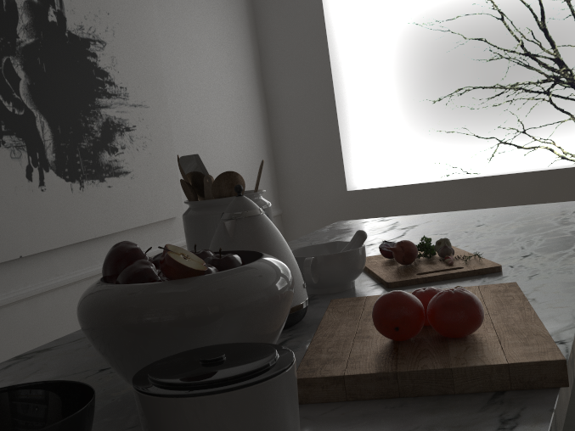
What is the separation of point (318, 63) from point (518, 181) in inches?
52.8

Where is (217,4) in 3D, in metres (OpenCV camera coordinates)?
(-0.39, -1.19, 4.22)

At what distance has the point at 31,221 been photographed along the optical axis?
273 cm

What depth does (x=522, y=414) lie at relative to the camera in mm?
737

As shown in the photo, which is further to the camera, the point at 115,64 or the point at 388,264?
the point at 115,64

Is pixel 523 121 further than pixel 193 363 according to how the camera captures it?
Yes

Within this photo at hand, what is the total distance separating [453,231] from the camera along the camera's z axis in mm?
2022

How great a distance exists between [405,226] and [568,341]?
1.32 metres

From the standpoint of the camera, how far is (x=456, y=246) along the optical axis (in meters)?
1.77

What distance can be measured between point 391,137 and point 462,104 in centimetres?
48

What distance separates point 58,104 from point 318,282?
186cm

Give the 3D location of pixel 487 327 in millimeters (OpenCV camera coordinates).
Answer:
(247, 140, 945)

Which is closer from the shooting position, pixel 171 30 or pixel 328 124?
pixel 171 30

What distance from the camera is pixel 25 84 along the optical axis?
9.04ft

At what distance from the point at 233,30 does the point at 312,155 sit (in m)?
0.88

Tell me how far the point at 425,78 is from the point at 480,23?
45 centimetres

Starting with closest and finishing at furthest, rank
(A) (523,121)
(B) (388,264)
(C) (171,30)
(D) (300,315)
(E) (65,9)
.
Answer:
(D) (300,315) → (B) (388,264) → (E) (65,9) → (C) (171,30) → (A) (523,121)

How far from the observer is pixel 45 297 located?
282 centimetres

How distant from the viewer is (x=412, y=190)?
14.3ft

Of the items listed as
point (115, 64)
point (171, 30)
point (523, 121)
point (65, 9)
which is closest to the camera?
point (65, 9)

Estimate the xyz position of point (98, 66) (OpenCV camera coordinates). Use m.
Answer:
(-0.80, -0.63, 3.15)

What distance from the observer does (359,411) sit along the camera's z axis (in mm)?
799

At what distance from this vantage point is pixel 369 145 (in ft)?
15.9
